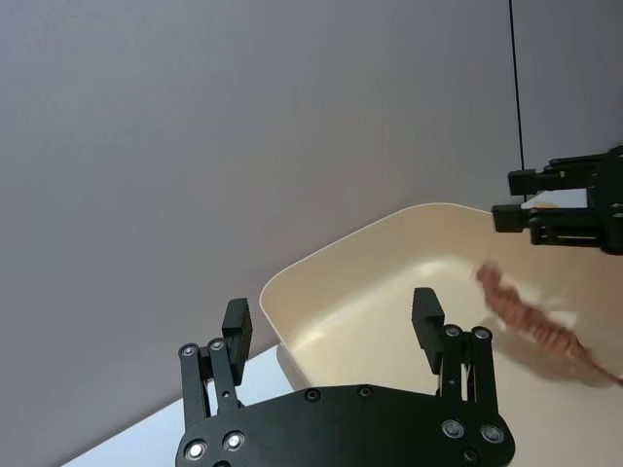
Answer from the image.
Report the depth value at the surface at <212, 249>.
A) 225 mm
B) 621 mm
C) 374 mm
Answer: C)
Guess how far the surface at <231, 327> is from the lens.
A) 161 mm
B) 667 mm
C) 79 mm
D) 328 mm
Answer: A)
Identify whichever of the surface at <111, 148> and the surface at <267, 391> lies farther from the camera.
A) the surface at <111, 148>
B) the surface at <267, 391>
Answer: B)
